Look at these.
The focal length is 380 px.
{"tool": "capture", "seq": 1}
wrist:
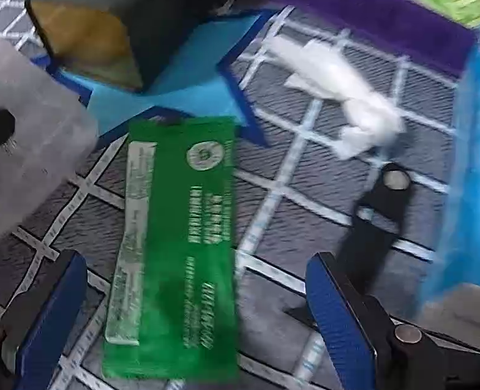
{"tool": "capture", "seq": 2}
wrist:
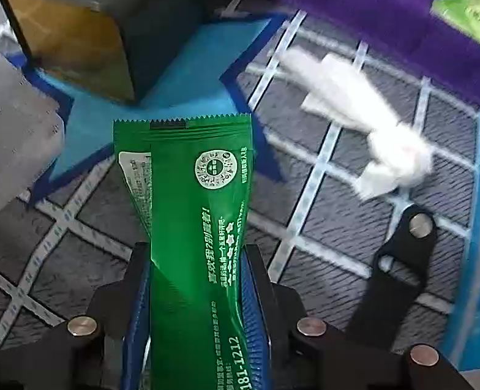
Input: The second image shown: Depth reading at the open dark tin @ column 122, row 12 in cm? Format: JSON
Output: {"value_cm": 13.0}
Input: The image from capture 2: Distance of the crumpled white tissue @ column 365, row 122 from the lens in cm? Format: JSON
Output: {"value_cm": 16.8}
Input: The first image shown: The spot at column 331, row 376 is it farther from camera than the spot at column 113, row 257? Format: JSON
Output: {"value": false}
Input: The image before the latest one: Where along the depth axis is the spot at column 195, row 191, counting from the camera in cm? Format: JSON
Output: {"value_cm": 17.2}
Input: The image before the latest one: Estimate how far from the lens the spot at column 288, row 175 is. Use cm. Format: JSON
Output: {"value_cm": 18.2}
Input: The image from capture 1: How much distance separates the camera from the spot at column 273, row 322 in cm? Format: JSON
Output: {"value_cm": 14.6}
